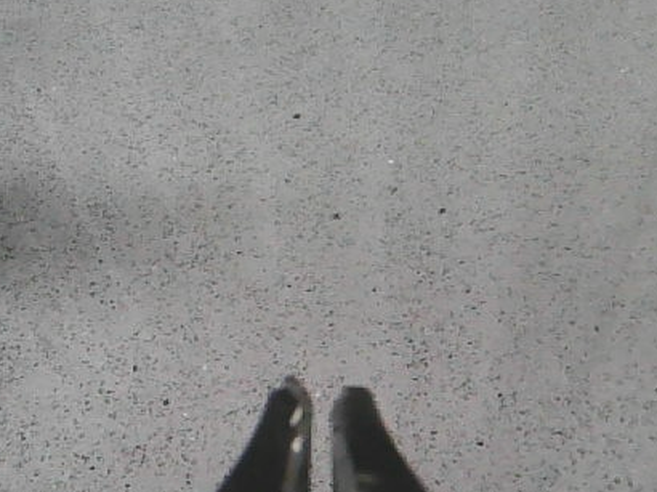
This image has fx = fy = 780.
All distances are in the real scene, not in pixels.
Prompt: need distance pixel (303,242) to pixel (518,300)
Answer in a sentence.
Response: A straight line from pixel (303,242) to pixel (518,300) would be 11.8 centimetres long.

Prompt: Does pixel (26,149) appear closer to the camera than pixel (518,300) in this picture?
Response: no

Prompt: Measure pixel (20,8) to pixel (350,314), straight line. Tell me briefly.
Response: Pixel (20,8) and pixel (350,314) sit about 38.6 centimetres from each other.

